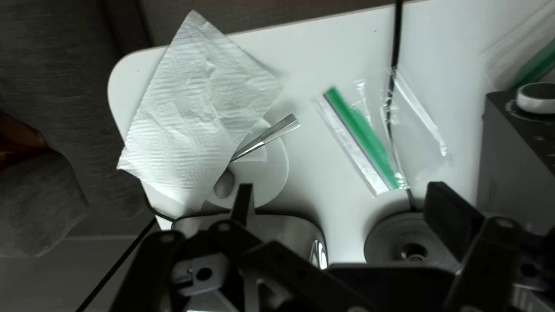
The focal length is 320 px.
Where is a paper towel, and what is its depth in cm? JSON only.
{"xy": [213, 92], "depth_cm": 42.5}
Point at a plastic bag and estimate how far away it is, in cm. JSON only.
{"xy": [396, 160], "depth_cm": 43.1}
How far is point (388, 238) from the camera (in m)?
0.476
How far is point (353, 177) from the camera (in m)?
0.455
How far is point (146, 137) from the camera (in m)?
0.486
